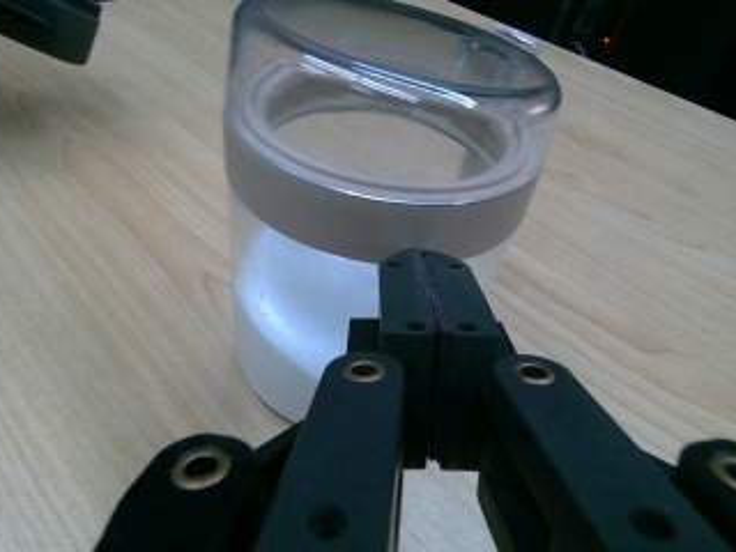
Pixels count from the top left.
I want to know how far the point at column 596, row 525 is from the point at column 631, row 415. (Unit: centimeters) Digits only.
15.6
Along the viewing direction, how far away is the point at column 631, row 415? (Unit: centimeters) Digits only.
18.1
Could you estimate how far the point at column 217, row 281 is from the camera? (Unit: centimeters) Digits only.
20.0
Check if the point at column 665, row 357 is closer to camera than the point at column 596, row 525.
no
